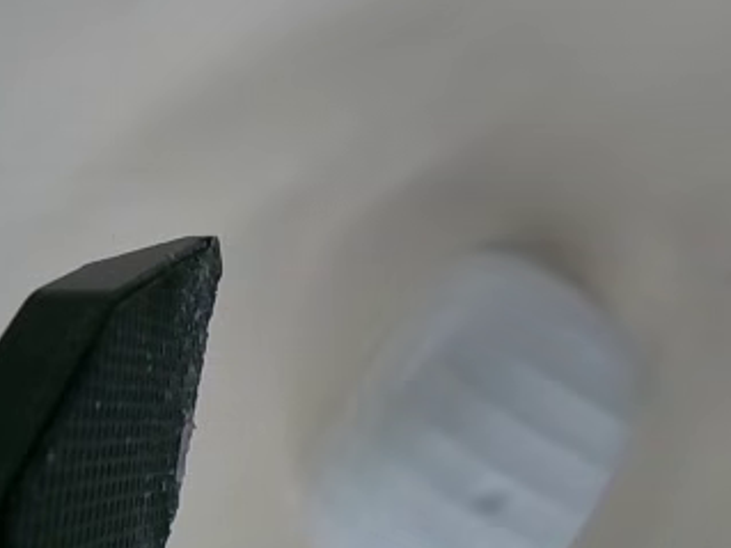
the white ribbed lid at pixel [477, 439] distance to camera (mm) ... 147
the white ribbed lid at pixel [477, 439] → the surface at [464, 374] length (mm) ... 11
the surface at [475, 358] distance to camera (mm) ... 147
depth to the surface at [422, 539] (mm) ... 146
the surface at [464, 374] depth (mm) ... 147
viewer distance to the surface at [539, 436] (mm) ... 148
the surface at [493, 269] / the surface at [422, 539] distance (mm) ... 45
